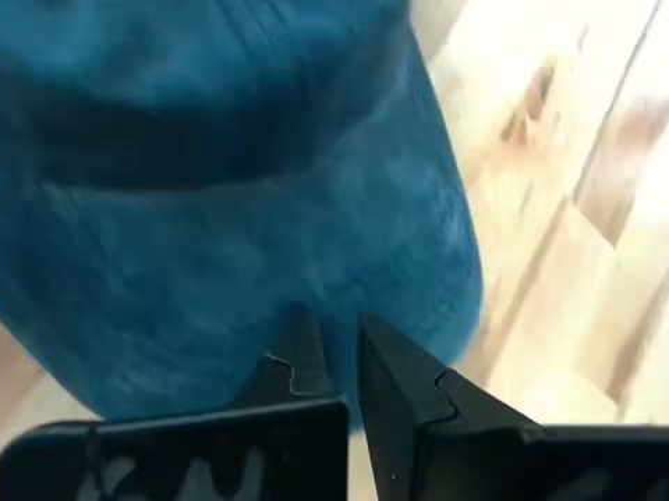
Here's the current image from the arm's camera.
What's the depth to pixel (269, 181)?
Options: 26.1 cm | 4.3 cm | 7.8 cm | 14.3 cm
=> 14.3 cm
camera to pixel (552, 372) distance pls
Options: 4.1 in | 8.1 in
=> 8.1 in
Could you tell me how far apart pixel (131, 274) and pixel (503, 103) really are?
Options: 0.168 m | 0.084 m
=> 0.168 m
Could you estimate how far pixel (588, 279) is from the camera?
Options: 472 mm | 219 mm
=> 219 mm
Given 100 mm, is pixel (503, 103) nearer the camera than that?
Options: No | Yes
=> No
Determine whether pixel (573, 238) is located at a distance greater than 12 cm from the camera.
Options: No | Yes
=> Yes
